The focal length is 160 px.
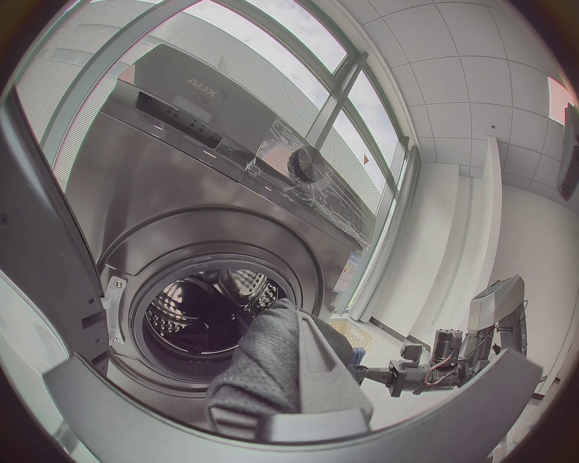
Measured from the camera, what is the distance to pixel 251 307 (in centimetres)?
59.1

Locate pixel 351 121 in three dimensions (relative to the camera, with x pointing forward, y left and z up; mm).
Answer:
(1287, -609, 1076)

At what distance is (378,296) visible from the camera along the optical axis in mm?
1912

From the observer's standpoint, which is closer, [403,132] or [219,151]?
[219,151]

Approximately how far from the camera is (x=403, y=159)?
1.97m

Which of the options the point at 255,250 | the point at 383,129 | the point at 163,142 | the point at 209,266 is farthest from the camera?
the point at 383,129

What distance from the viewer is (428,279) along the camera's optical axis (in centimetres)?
165.8

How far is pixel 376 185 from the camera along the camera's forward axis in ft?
6.07

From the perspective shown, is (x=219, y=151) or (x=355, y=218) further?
(x=355, y=218)

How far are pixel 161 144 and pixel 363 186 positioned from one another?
6.207 feet

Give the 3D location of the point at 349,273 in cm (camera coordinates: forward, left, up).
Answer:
(39.3, -15.9, -11.5)

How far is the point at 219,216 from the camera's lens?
0.640 ft

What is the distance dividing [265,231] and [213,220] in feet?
0.26

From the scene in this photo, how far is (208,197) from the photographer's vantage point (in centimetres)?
17.8

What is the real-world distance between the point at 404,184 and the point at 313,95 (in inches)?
73.09

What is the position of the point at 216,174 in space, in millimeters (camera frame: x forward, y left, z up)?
(174, 89, 68)

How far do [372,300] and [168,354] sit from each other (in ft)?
7.68

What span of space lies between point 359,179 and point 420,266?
1538 mm

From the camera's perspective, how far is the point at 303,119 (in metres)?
1.08

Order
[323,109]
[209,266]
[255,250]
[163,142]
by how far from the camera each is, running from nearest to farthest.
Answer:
[163,142] < [209,266] < [255,250] < [323,109]

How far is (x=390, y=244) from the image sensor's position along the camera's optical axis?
6.244 feet

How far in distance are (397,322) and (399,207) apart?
165.2 centimetres

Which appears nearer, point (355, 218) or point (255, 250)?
point (255, 250)
